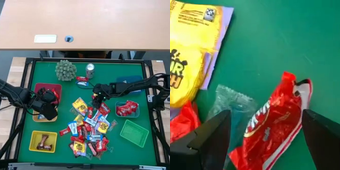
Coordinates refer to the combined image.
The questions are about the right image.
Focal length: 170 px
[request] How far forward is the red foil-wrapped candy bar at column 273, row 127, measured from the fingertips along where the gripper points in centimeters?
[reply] 0.6 cm
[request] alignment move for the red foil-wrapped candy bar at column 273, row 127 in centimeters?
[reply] 0.6 cm right; 1.0 cm down
